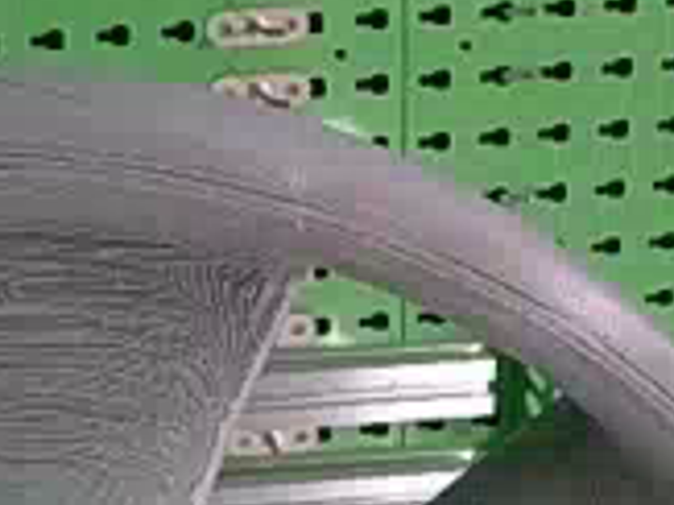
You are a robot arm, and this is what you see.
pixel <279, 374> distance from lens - 34.8 cm.
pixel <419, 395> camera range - 36.1 cm.
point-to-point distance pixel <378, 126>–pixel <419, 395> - 39.7 cm.
